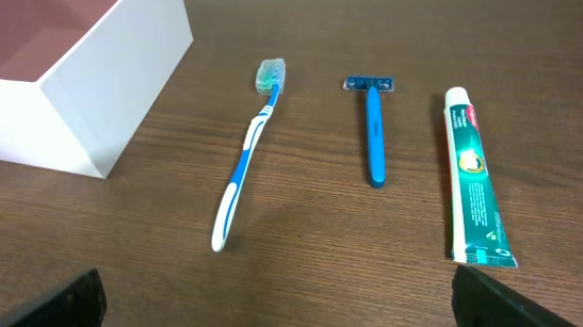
Q1. What's the z-distance of the spot at x=366, y=147 from the camera in centimeters? Leave out the unit.
A1. 27.6

Q2. What depth does the camera see the blue razor @ x=374, y=131 at in centimeters? Leave out the unit.
A2. 27.3

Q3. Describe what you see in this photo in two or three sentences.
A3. A toothbrush, a blue razor and a green and white toothpaste tube are laid out apart from each other on a brown surface. Part of an open white box shows at the upper left. The dark tips of a gripper are visible in the two bottom corners.

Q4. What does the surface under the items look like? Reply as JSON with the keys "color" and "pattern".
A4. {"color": "brown", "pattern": "wood grain"}

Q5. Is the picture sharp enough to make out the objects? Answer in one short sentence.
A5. Yes, the objects are clear enough to make out easily.

